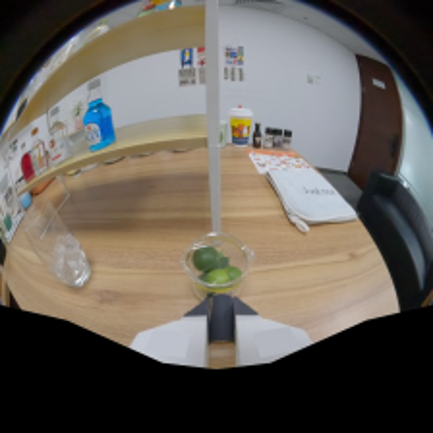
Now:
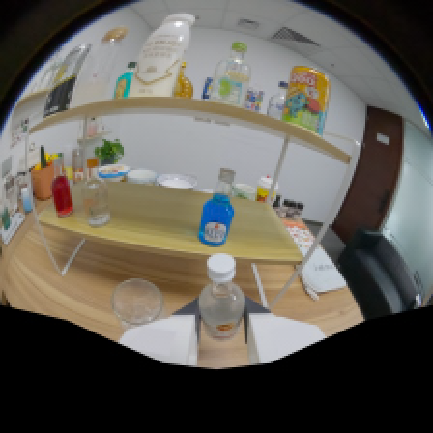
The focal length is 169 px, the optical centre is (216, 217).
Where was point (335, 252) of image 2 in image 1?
[353, 199]
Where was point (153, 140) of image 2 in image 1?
[143, 114]
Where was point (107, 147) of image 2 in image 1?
hidden
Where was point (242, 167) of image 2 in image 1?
hidden
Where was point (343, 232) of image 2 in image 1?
[358, 178]
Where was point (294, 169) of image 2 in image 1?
[295, 115]
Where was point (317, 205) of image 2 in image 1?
[328, 152]
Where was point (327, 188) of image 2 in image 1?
[335, 133]
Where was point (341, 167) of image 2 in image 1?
[344, 111]
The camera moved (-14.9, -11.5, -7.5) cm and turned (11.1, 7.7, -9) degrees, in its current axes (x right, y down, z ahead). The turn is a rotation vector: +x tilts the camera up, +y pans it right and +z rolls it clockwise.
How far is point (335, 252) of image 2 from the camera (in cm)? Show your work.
Same point in image 1: (353, 199)
Lens distortion: too large to triangulate
Estimated depth: about 191.8 cm
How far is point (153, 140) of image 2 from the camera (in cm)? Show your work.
Same point in image 1: (143, 114)
Lens distortion: too large to triangulate
Estimated depth: about 173.7 cm
